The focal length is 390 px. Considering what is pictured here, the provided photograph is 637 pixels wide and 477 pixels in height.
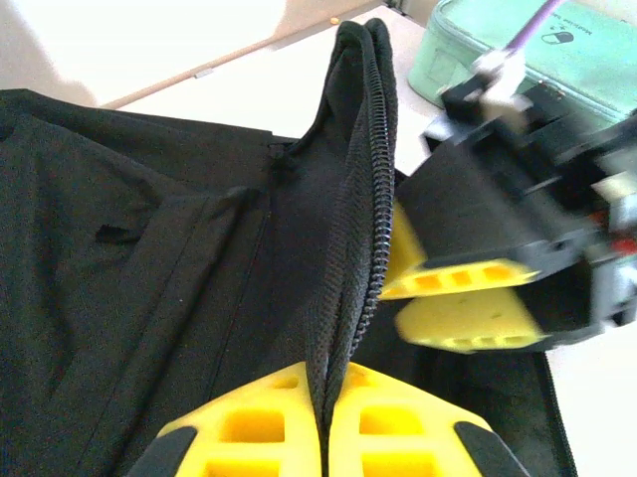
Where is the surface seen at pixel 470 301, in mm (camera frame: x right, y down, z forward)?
(74, 31, 191)

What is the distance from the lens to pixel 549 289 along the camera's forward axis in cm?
17.6

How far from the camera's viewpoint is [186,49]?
453 millimetres

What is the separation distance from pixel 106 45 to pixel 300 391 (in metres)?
0.43

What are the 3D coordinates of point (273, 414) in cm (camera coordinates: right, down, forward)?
(-0.8, 3.3, 7.2)

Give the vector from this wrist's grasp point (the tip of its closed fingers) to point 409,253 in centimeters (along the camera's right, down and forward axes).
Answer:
(3.0, -2.9, 4.4)

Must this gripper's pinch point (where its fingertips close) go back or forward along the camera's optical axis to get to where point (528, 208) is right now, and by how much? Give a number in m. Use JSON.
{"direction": "forward", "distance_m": 0.035}

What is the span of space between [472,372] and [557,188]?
5.64 inches

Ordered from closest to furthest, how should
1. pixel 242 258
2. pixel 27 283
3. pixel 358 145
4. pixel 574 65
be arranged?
1. pixel 358 145
2. pixel 27 283
3. pixel 242 258
4. pixel 574 65

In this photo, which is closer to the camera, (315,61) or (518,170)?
(518,170)

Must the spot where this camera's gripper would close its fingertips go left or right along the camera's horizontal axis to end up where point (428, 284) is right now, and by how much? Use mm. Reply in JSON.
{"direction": "right", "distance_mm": 40}

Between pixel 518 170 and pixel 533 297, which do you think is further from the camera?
pixel 533 297

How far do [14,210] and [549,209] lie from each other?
281 mm

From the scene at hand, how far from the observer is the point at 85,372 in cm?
20.6

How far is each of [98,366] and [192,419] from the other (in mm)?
177

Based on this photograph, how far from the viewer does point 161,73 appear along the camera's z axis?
1.474 ft

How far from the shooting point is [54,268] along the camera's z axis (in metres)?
0.23

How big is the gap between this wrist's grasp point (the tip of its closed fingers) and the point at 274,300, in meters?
0.17

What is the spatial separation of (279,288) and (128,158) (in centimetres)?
14.1

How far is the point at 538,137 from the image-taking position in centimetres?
13.4

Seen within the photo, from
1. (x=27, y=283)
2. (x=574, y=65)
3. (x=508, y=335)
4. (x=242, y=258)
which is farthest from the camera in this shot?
(x=574, y=65)

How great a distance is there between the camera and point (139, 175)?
0.27 metres

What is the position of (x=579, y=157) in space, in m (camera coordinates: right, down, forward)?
(0.084, -0.026, 0.125)

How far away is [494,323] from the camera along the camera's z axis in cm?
17.9

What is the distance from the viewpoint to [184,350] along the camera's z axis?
232mm

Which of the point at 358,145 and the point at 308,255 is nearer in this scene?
the point at 358,145

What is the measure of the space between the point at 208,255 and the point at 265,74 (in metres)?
0.30
